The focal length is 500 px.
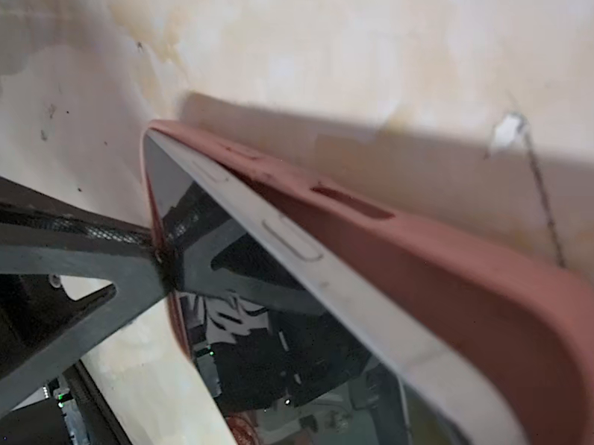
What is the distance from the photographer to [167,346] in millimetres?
231

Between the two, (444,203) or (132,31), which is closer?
(444,203)

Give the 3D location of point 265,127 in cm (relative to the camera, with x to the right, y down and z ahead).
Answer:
(-0.6, -2.0, 12.6)

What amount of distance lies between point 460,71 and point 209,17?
82 mm

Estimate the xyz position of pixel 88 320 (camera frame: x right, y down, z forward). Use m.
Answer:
(-0.065, 0.031, 0.175)

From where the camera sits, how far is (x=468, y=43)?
2.91 inches

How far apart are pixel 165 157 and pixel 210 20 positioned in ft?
0.114

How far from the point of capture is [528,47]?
2.58 inches

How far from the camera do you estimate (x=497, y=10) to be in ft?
0.226

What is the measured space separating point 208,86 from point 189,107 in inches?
0.62

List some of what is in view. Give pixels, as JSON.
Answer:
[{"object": "pink phone case", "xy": [511, 295]}]

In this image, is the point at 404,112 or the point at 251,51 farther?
the point at 251,51

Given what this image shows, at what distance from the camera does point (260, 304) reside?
0.341 ft

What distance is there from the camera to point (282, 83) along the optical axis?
116 millimetres

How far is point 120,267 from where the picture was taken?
16.8cm

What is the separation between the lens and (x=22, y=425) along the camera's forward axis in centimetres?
37.6

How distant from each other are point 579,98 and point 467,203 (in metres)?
0.023

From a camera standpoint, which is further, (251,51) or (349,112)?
(251,51)
